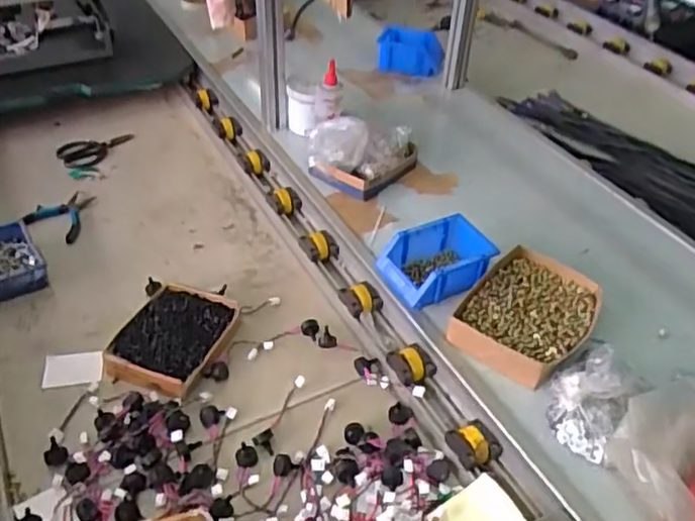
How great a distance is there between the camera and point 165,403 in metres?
0.883

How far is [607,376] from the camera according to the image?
759 millimetres

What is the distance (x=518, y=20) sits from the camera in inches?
80.05

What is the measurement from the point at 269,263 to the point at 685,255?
2.238 ft

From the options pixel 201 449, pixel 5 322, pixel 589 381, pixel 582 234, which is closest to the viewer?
pixel 589 381

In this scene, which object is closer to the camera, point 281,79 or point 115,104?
point 281,79

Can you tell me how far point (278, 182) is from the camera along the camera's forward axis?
1.245 metres

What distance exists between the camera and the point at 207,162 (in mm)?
1339

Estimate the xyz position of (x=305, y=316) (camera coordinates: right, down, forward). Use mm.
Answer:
(-66, 88, 1020)

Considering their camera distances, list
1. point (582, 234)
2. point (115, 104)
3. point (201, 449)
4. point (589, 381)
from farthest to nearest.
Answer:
point (115, 104) → point (582, 234) → point (201, 449) → point (589, 381)

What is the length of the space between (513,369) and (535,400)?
49 mm

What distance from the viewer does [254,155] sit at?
126.9cm

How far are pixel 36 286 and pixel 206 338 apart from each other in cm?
30.0

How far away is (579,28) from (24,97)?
1.533 meters

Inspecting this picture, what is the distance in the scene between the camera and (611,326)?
993 mm

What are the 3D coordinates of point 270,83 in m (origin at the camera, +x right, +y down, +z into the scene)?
(-0.151, -0.347, 1.267)

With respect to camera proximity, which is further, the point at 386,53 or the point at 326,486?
the point at 386,53

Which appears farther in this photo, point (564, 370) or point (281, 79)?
point (281, 79)

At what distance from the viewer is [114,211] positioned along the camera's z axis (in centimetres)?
119.2

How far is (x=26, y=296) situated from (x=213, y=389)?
14.07 inches

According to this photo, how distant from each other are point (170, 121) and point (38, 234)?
0.432m

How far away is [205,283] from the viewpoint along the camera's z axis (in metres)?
1.051

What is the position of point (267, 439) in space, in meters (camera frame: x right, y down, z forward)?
(-0.106, 0.237, 0.855)
